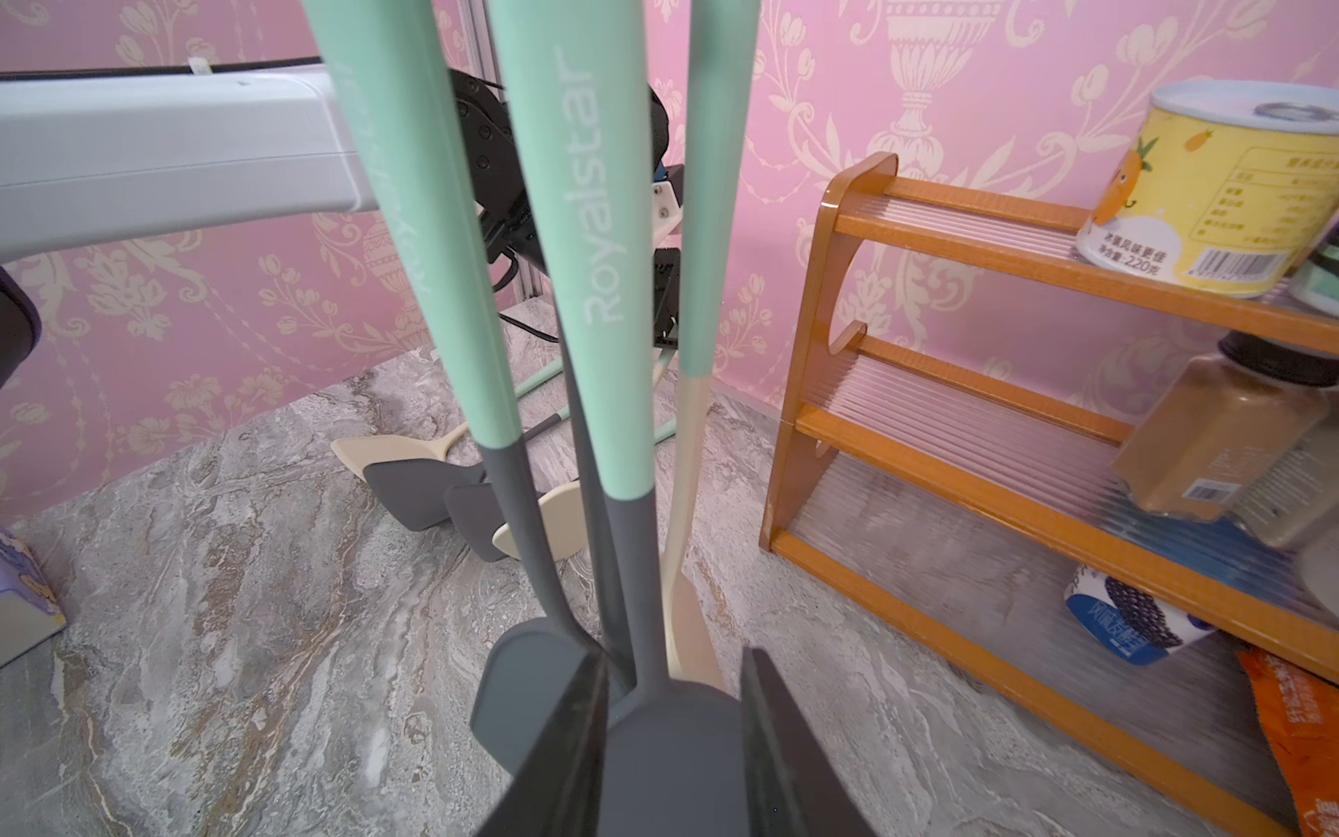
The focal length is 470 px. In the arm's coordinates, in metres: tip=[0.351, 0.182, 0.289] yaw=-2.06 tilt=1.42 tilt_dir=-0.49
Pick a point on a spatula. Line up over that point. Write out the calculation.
Spatula: pixel (569, 47)
Spot straight below the gripper: below the image
Gap right in the image: about -0.015 m
Gap up in the image: about 0.020 m
Image right, in the arm's axes = (cos(yaw), sin(yaw)) = (cos(-2.06), sin(-2.06)) = (-0.470, -0.883)
Image up, in the arm's axes = (-sin(yaw), cos(yaw)) = (0.883, -0.470)
Move = gap right * image right + gap up * image up = -0.015 * (-0.470, -0.883) + 0.020 * (0.883, -0.470) = (0.025, 0.004) m
Goal = tip + move = (0.351, 0.182) + (0.025, 0.004) = (0.376, 0.186) m
Distance to move = sqrt(0.025^2 + 0.004^2) = 0.025 m
Lined up before the move (within 0.02 m)? 0.025 >= 0.02, so no
